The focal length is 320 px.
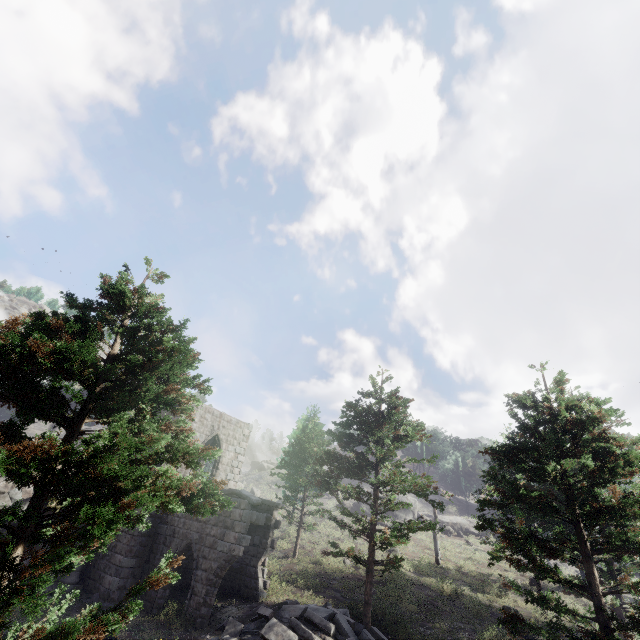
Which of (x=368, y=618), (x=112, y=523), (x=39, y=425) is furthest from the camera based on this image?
(x=39, y=425)

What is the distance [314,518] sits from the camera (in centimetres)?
3688

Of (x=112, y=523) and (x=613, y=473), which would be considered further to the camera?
(x=613, y=473)

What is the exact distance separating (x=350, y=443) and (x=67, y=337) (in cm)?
1472

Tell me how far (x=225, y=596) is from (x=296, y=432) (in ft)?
63.7

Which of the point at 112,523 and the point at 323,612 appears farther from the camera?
the point at 323,612

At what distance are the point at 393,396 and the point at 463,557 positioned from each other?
24475 mm

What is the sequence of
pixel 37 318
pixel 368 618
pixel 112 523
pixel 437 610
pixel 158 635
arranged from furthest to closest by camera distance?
pixel 437 610 > pixel 368 618 > pixel 158 635 > pixel 37 318 > pixel 112 523

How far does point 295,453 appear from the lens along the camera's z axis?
2403cm

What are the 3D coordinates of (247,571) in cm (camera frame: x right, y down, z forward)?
(-366, 1271, 1617)

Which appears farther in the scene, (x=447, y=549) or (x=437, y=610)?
(x=447, y=549)

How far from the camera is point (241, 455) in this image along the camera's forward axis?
72.2 feet

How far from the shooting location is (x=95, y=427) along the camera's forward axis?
2781 cm

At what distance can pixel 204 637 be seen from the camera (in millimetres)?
12094

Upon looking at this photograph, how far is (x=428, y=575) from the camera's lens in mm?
23156

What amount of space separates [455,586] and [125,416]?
23951 millimetres

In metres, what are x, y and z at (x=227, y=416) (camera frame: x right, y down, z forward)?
(-6.23, 6.50, 21.56)

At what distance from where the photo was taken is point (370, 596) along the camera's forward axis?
13.7 m

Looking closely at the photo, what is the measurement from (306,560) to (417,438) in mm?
12767

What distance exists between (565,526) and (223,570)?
16599mm

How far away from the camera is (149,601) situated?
47.5 feet

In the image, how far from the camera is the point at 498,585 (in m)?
21.3

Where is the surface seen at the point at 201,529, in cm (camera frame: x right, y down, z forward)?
(-558, 987, 1508)
